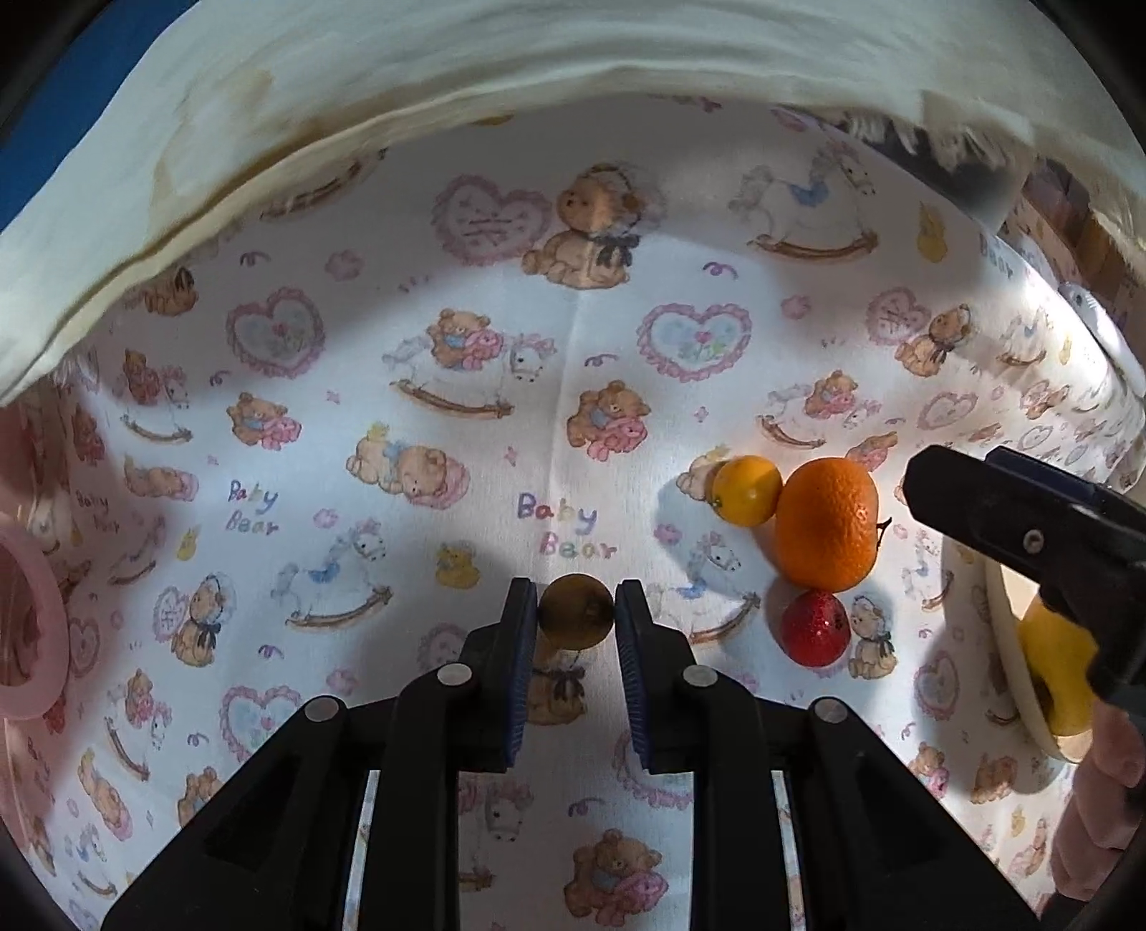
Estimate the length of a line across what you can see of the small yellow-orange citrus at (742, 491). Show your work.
Physical span ≈ 2.8 cm
Opposite edges: (733, 524), (754, 455)
Apparent span = √((754 - 733)² + (524 - 455)²) = 72 px
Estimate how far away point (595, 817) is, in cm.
9.9
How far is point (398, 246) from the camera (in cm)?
9.7
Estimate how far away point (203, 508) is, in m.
0.146
